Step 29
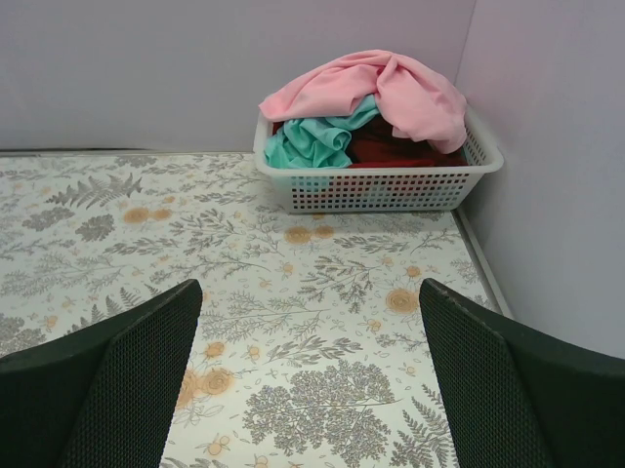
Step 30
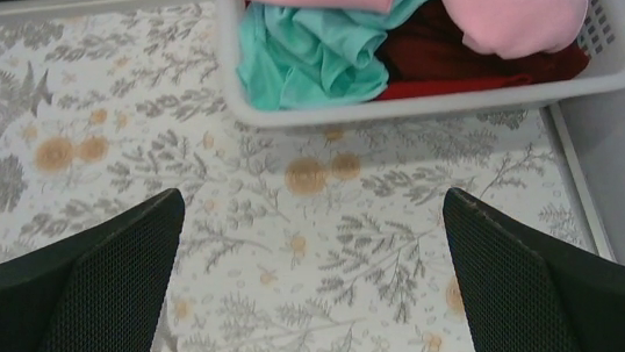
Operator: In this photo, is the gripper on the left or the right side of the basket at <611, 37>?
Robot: left
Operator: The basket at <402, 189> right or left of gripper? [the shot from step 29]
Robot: right
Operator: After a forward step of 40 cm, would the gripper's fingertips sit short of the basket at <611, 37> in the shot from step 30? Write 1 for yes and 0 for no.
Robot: 0
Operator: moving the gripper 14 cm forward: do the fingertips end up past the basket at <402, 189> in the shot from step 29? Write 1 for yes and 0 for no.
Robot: 0
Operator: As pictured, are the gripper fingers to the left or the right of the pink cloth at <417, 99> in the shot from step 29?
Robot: left
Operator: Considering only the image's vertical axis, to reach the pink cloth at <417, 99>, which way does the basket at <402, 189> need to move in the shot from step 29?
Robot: up
